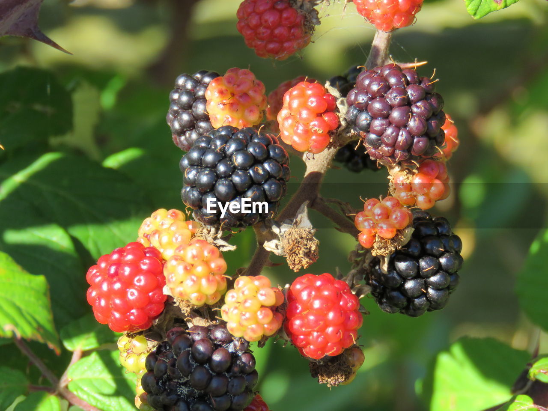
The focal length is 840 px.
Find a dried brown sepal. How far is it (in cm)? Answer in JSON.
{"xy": [293, 240], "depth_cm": 13.8}
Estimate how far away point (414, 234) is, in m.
0.15
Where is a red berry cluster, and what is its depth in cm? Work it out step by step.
Pixel: (127, 288)
Opposite edges: (115, 331), (140, 244)
Span in the image = √((140 - 115)² + (331 - 244)²) = 91 px
Physical span ≈ 1.5 cm
Distance = focal length × physical span / span in the image = 840 × 1.5 / 91 = 13.8 cm
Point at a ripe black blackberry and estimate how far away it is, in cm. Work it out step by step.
Pixel: (234, 174)
Opposite edges: (181, 195), (287, 156)
Span in the image = √((287 - 181)² + (195 - 156)²) = 113 px
Physical span ≈ 1.9 cm
Distance = focal length × physical span / span in the image = 840 × 1.9 / 113 = 14.1 cm
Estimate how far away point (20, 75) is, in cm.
19.3
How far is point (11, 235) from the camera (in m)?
0.17
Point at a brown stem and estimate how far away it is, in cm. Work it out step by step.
Pixel: (320, 160)
Opposite edges: (254, 273), (391, 33)
Span in the image = √((391 - 254)² + (273 - 33)²) = 276 px
Physical span ≈ 4.9 cm
Distance = focal length × physical span / span in the image = 840 × 4.9 / 276 = 14.9 cm
